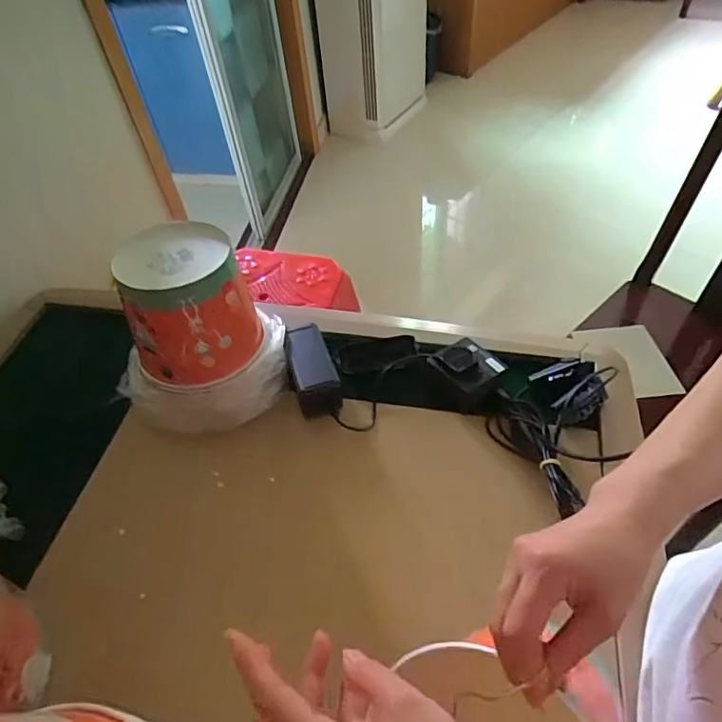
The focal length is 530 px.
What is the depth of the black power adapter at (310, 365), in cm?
69.5
